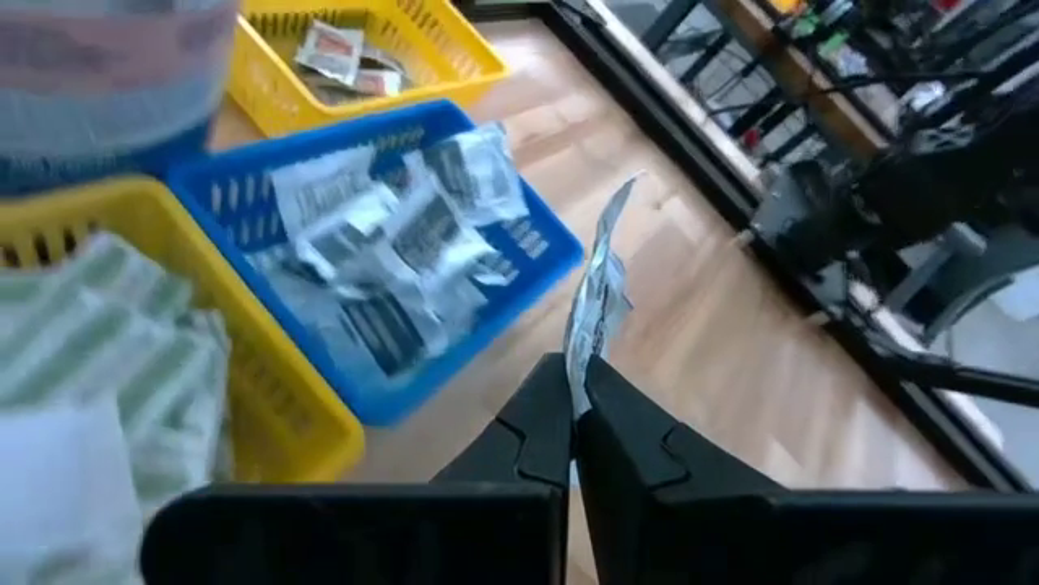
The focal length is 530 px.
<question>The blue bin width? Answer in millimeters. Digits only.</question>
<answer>112</answer>
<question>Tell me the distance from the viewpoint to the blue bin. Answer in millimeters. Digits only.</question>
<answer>237</answer>
